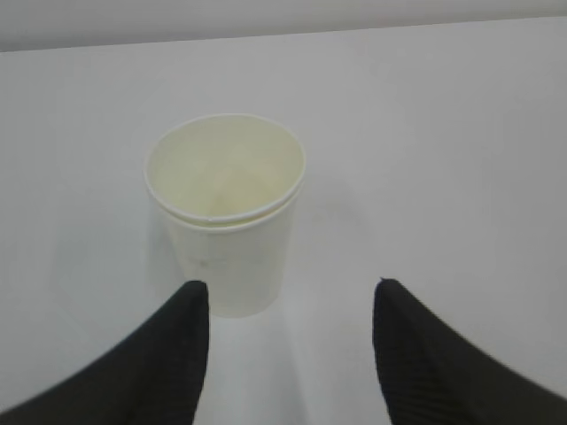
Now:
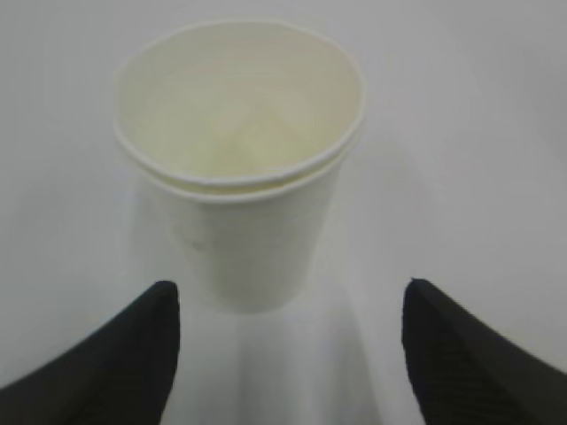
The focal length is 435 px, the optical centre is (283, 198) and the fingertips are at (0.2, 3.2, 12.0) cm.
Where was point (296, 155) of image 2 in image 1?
[263, 198]
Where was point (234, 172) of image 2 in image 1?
[221, 212]
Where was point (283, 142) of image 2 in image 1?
[253, 189]
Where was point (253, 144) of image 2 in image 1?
[234, 192]
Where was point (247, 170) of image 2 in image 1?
[230, 210]
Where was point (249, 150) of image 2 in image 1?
[231, 196]
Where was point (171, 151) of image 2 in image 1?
[180, 199]
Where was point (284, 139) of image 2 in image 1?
[254, 188]
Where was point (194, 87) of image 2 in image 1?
[194, 156]
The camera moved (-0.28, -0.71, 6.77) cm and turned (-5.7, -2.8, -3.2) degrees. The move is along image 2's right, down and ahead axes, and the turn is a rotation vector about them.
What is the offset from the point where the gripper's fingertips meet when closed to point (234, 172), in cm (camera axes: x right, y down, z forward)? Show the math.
Same point in image 1: (221, 212)
Lens distortion: small
Corrected for the turn = (221, 212) rotated by (5.7, 2.8, 3.2) degrees = (243, 166)
Shift in x = 243 − 234 = 9 px, too small to triangulate
Depth ≈ 17.7 cm
Right of the camera = (x − centre x) × depth ÷ focal length = (234 − 283) × 17.7 ÷ 435 = -2.0 cm
Down from the camera = (y − centre y) × depth ÷ focal length = (172 − 198) × 17.7 ÷ 435 = -1.1 cm
Offset = (right, down, depth) − fingertips = (-2.0, -1.1, 17.7) − (0.2, 3.2, 12.0) = (-2.2, -4.3, 5.7) cm
Between the fingers? no
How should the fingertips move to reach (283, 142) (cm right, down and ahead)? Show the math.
Same point in image 1: (253, 189)
Lens distortion: small
Corrected for the turn = (253, 189) rotated by (5.7, 2.8, 3.2) degrees = (276, 144)
Shift in x = 276 − 283 = -7 px, too small to triangulate
Depth ≈ 16.7 cm
Right of the camera = (x − centre x) × depth ÷ focal length = (283 − 283) × 16.7 ÷ 435 = 0.0 cm
Down from the camera = (y − centre y) × depth ÷ focal length = (142 − 198) × 16.7 ÷ 435 = -2.1 cm
Offset = (right, down, depth) − fingertips = (0.0, -2.1, 16.7) − (0.2, 3.2, 12.0) = (-0.2, -5.3, 4.7) cm
Between the fingers? no
